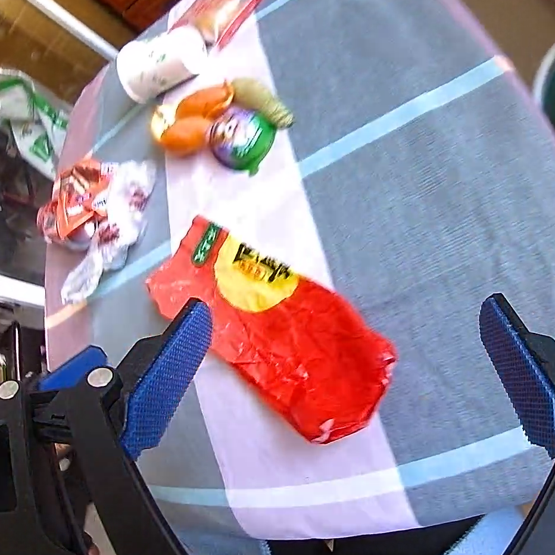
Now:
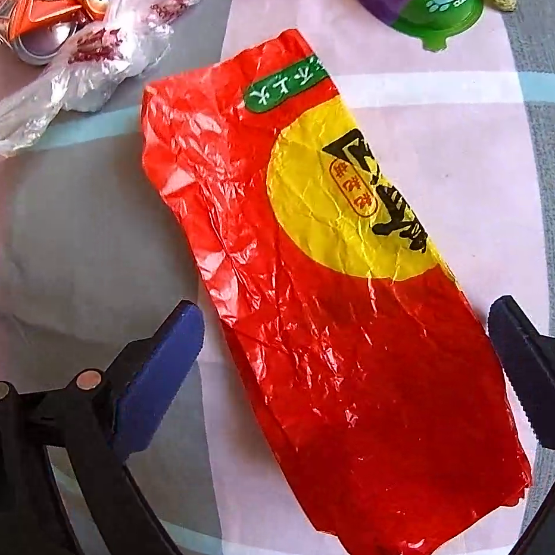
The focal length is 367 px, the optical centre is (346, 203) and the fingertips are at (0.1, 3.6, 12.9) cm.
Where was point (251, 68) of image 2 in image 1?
[189, 246]
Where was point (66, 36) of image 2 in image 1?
[92, 231]
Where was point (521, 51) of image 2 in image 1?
[298, 147]
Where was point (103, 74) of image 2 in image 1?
[117, 246]
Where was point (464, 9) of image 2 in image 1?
[261, 142]
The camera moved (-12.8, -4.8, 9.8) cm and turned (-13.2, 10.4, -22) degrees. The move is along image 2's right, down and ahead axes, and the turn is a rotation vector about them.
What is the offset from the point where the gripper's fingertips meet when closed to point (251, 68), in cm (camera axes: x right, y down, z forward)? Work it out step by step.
In image 1: (189, 246)
Lens distortion: too large to triangulate
Depth: about 13.8 cm
Right of the camera: about -3.8 cm
Down from the camera: about -5.4 cm
From the fingertips = (right, down, depth) - fingertips = (-3.8, -5.4, 13.8) - (0.1, 3.6, 12.9) = (-3.9, -9.0, 0.9) cm
Would the fingertips close on that exact spot? no
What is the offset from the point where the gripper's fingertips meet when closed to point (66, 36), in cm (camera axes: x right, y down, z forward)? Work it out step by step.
In image 1: (92, 231)
Lens distortion: large, but it mostly cancels out here
With the camera's turn undone = (92, 231) rotated by (13.2, -10.4, 22) degrees = (-8, 12)
Parallax in x = -8 - 66 = -74 px
Pixels from centre = -8 - 346 = -354 px
Depth = (focal length * move right - pixels from centre * move ahead) / parallax = (367 * (-12.8) - (-354) * 9.8) / (-74) = (-4697.6 - (-3469.2)) / (-74) = -1228.4 / (-74) = 16.6 cm
Right of the camera: about -18.0 cm
Down from the camera: about -10.7 cm
From the fingertips = (right, down, depth) - fingertips = (-18.0, -10.7, 16.6) - (0.1, 3.6, 12.9) = (-18.1, -14.3, 3.7) cm
Would the fingertips close on that exact spot? no
